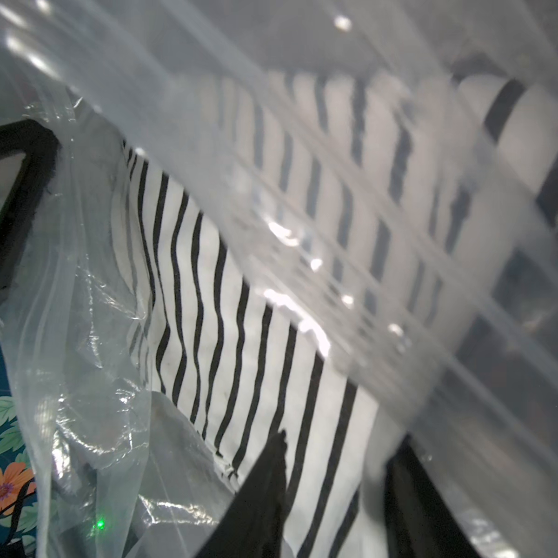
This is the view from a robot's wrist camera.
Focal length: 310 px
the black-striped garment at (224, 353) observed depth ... 15.7 centimeters
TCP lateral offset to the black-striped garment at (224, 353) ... left 5.0 centimeters
